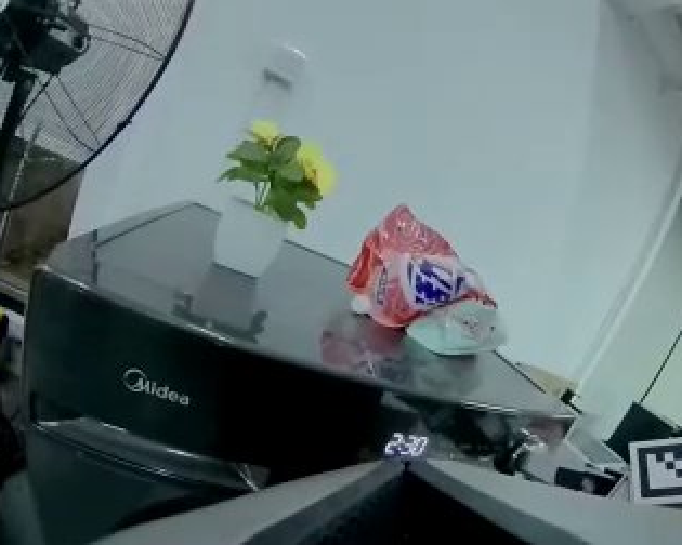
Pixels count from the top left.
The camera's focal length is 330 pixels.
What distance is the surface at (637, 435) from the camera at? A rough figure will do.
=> 1460 mm.
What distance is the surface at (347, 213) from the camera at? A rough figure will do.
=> 985 mm.
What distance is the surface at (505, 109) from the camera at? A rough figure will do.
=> 985 mm.
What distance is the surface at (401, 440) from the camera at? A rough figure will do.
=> 253 mm.
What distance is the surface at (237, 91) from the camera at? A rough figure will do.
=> 828 mm.
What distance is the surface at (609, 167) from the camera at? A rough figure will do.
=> 1156 mm.
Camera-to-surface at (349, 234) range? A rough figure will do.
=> 1005 mm.
